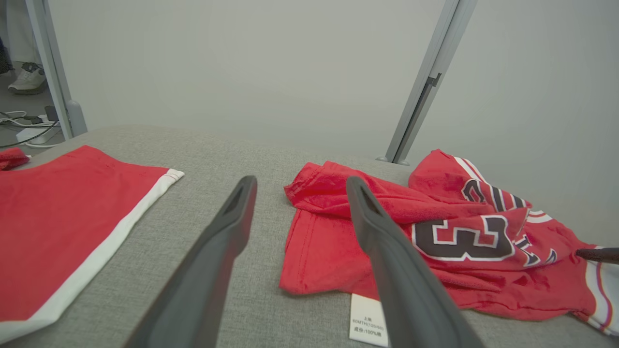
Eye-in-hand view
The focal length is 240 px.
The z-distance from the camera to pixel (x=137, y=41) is fifty-nine centimetres.
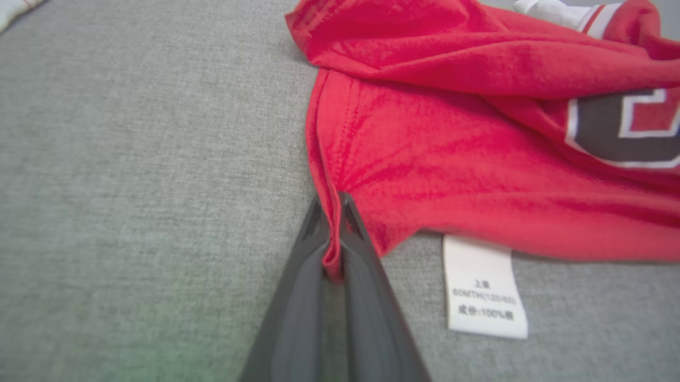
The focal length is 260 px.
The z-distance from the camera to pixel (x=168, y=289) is eight centimetres.
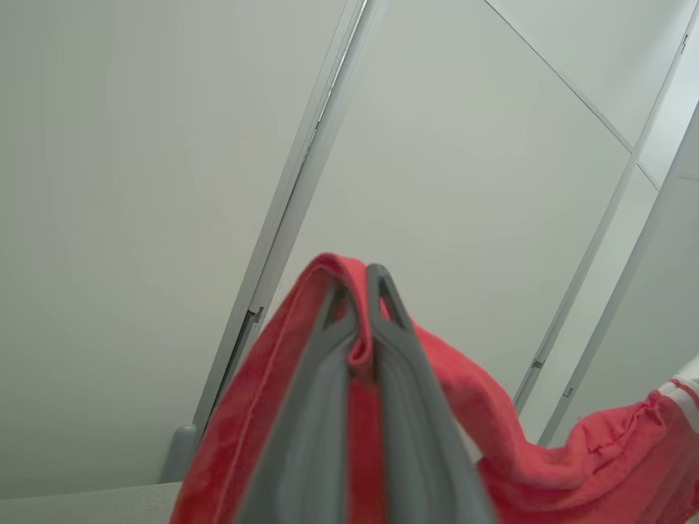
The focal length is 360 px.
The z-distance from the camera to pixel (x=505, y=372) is one hundred fifteen centimetres.
